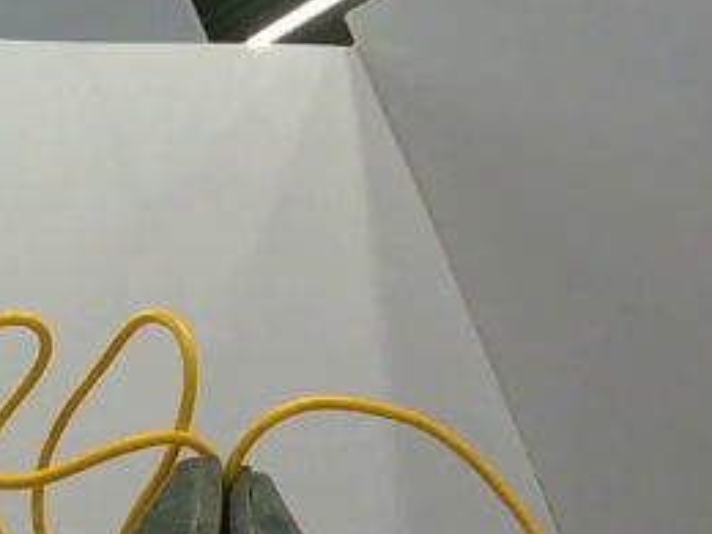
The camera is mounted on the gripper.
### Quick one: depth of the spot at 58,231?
517 mm.

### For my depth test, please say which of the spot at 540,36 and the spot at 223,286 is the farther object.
The spot at 540,36.

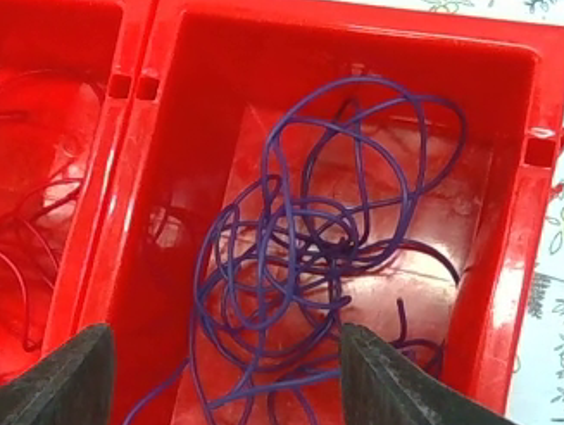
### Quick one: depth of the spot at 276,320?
254 mm.

